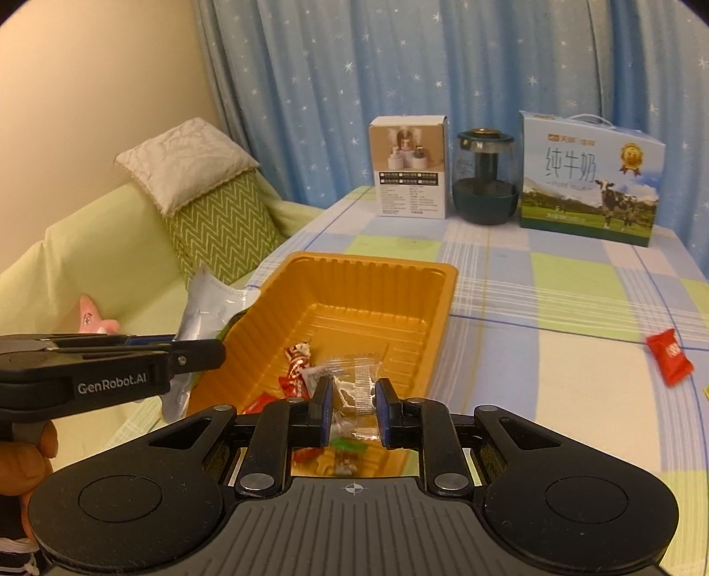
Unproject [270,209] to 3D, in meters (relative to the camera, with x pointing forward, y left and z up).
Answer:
(1.314, 0.347, 0.404)

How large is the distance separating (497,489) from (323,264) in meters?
0.378

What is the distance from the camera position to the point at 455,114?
0.752 metres

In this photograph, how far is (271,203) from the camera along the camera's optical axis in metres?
1.314

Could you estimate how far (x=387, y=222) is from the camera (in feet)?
2.008

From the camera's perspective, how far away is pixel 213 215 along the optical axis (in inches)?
42.91

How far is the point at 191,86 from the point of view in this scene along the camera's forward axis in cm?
117.5

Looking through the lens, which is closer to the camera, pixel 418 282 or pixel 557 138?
pixel 418 282

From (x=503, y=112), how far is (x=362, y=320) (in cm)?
68.7

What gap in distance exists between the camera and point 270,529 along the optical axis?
0.044 metres

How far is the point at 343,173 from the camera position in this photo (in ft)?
3.901

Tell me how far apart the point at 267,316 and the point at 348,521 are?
1.124 ft

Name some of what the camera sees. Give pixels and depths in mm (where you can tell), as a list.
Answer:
- clear-wrapped snack [359,377]
- bag [200,310]: 202 mm

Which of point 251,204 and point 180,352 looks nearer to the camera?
point 180,352

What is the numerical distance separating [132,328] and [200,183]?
588 millimetres

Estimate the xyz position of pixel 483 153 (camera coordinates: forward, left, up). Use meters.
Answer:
(0.491, -0.221, 0.262)

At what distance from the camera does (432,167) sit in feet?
1.781

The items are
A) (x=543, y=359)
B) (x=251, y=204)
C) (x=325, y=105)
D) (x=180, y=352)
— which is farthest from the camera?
(x=251, y=204)
